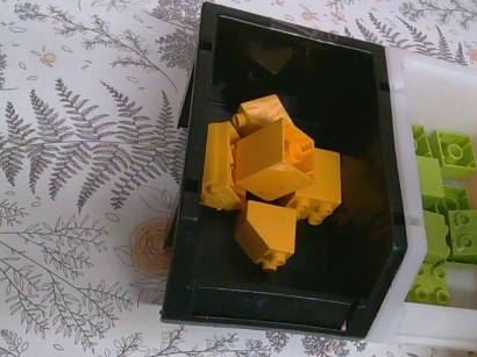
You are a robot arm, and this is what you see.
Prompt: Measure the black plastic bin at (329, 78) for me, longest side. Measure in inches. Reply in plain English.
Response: In the real world, the longest dimension of the black plastic bin at (329, 78) is about 7in.

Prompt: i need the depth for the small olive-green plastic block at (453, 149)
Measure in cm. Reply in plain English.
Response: Seen from the camera, the small olive-green plastic block at (453, 149) lies at a depth of 35cm.

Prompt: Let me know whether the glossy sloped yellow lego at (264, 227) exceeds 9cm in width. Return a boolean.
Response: false

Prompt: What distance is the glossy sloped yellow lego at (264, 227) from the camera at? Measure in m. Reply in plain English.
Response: The camera sees the glossy sloped yellow lego at (264, 227) at a depth of 0.27m.

